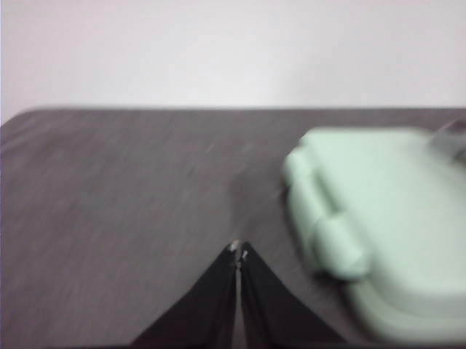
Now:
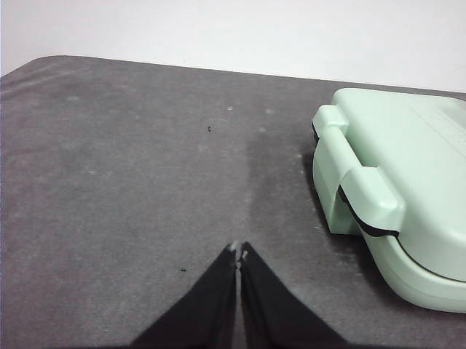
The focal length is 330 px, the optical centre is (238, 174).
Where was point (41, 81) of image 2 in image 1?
[25, 138]
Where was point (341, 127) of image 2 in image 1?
[310, 172]
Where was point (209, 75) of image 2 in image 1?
[187, 115]
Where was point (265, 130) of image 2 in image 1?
[244, 169]
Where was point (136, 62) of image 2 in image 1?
[115, 107]
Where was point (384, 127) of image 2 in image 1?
[347, 172]
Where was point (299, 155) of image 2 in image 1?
[277, 193]
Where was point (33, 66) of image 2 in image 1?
[14, 122]
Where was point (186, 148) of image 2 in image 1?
[170, 197]
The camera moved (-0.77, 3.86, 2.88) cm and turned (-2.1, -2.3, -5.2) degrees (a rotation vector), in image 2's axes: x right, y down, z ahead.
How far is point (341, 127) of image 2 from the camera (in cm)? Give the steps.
Match in image 1: (310, 172)
Lens distortion: small
Without the rotation = (310, 172) rotated by (2.1, 2.3, 5.2) degrees = (324, 167)
Shift in y = 167 − 127 = 40 px
Pixels from centre = 167 − 174 = -7 px
Depth = (focal length × move down − pixels from centre × move ahead) / shift = (330 × 3.86 − (-7) × 2.88) / 40 = (1273.8 − (-20.16)) / 40 = 1293.96 / 40 = 32.3 cm
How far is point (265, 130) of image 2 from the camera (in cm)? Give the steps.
Match in image 1: (244, 169)
Lens distortion: small
Without the rotation = (244, 169) rotated by (2.1, 2.3, 5.2) degrees = (258, 158)
Shift in y = 158 − 130 = 28 px
Pixels from centre = 158 − 174 = -16 px
Depth = (focal length × move down − pixels from centre × move ahead) / shift = (330 × 3.86 − (-16) × 2.88) / 28 = (1273.8 − (-46.08)) / 28 = 1319.88 / 28 = 47.1 cm
